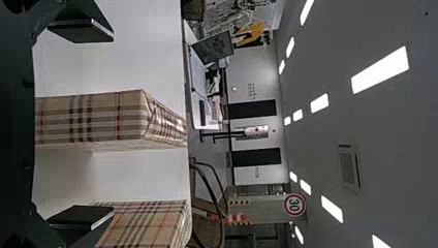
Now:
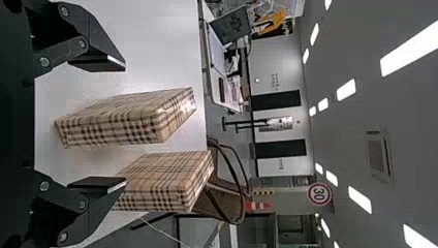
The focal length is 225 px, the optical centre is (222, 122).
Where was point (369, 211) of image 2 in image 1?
[340, 220]
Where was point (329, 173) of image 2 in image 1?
[302, 182]
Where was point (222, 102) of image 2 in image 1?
[203, 126]
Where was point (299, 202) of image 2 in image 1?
[274, 212]
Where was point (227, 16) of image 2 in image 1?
[210, 38]
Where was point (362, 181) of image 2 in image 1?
[334, 192]
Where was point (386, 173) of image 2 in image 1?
[357, 185]
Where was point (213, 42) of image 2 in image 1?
[194, 66]
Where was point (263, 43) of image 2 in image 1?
[242, 54]
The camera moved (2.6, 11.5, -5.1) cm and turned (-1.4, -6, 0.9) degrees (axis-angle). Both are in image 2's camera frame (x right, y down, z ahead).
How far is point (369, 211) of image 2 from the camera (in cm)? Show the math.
Match in image 1: (340, 220)
Lens distortion: small
Corrected for the turn = (340, 220) rotated by (1.4, 6, -0.9) degrees = (372, 217)
Disparity in y = 217 − 211 = 6 px, too small to triangulate
Depth by eye ≈ 432.3 cm
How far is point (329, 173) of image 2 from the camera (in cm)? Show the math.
Match in image 1: (302, 182)
Lens distortion: small
Corrected for the turn = (302, 182) rotated by (1.4, 6, -0.9) degrees = (330, 177)
Disparity in y = 177 − 173 = 4 px, too small to triangulate
Depth by eye ≈ 713.4 cm
